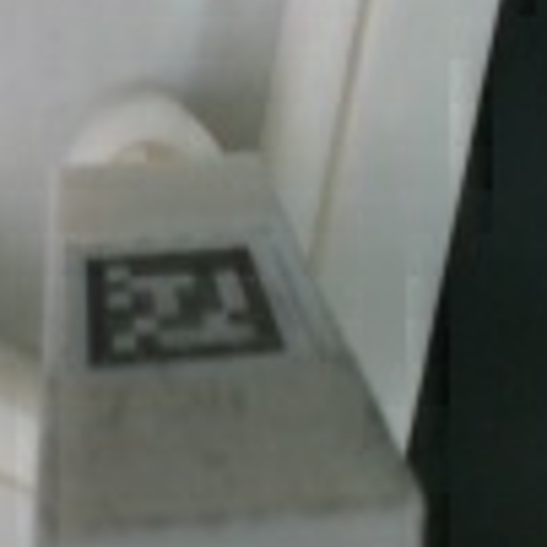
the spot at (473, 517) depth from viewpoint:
18.3 centimetres
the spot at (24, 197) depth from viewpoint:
16.0 centimetres
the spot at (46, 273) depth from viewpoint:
16.2 centimetres
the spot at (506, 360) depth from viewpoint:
18.2 centimetres
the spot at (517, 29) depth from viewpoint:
17.6 centimetres
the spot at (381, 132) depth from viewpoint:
14.5 centimetres
